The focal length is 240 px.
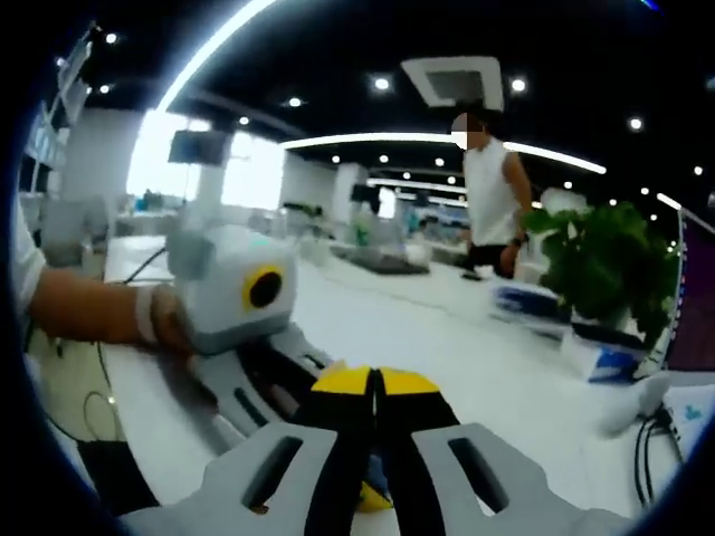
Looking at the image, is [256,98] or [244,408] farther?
[256,98]

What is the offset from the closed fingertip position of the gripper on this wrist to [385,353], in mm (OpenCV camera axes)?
(7, 52, 132)

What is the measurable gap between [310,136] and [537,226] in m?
5.211

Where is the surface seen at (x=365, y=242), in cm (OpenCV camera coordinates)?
(-2.2, -8.5, 114.6)

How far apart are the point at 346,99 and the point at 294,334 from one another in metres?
3.914

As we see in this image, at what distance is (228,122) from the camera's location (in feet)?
11.327

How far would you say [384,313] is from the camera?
38.8 centimetres

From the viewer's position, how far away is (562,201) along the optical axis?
3849 mm

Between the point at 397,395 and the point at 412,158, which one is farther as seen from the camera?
the point at 412,158

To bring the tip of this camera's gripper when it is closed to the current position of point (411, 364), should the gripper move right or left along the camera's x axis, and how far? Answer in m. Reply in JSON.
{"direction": "right", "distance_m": 0.034}

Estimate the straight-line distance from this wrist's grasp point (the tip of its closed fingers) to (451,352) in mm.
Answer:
188

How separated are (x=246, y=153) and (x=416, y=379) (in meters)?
5.193

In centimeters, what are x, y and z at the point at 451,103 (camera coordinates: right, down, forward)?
(103.0, -199.3, 240.1)

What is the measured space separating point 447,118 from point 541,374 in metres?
3.929

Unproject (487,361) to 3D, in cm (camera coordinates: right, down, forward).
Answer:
(15.0, 13.0, 25.9)

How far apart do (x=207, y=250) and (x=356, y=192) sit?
4470 millimetres

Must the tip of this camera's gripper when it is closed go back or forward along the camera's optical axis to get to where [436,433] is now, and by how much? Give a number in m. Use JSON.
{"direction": "back", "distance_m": 0.073}

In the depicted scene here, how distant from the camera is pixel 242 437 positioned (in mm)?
75

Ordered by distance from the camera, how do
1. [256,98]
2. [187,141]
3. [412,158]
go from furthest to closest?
[412,158] → [256,98] → [187,141]

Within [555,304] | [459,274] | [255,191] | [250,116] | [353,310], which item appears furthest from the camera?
[255,191]

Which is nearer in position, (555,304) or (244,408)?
(244,408)

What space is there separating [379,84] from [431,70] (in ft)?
2.946

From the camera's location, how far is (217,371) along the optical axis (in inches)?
3.81

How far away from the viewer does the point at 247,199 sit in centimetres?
427.5

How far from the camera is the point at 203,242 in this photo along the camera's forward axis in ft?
0.314

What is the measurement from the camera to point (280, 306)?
0.440ft

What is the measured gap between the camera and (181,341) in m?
0.103
